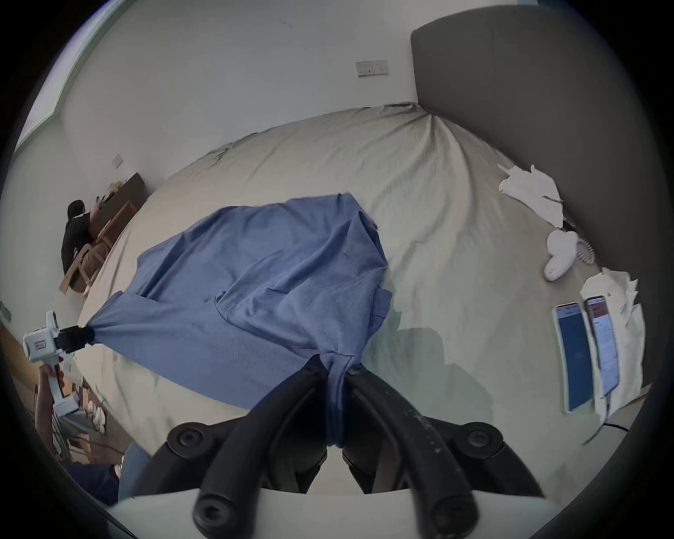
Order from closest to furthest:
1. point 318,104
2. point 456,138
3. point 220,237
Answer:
1. point 220,237
2. point 456,138
3. point 318,104

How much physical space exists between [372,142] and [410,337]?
0.567 m

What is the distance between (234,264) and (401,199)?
29.0 centimetres

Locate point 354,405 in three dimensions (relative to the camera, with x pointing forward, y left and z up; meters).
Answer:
(0.071, -0.007, -0.057)

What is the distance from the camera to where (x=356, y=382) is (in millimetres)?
76

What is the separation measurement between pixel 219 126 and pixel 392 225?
1295 millimetres

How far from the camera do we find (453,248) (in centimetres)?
23.7

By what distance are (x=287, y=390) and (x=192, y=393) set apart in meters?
0.216

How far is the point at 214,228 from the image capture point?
340 millimetres

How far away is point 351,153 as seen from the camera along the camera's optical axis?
0.481m

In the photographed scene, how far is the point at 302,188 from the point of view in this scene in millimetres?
399

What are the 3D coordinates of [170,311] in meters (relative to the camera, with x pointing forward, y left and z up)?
(0.236, 0.261, -0.066)

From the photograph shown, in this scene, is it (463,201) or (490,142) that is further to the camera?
(490,142)

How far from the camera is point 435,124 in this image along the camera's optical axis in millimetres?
588

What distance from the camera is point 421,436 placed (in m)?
0.043

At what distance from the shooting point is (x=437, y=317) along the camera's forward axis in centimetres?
19.0

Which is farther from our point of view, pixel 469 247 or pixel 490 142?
pixel 490 142

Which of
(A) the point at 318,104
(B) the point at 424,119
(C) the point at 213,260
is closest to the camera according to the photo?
(C) the point at 213,260

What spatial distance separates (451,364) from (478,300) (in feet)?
0.270

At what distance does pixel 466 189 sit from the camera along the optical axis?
0.310m

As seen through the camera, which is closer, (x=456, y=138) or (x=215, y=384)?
(x=215, y=384)

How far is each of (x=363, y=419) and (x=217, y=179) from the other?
804 millimetres

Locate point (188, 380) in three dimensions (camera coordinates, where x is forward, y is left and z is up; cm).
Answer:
(17.4, 18.2, -13.6)
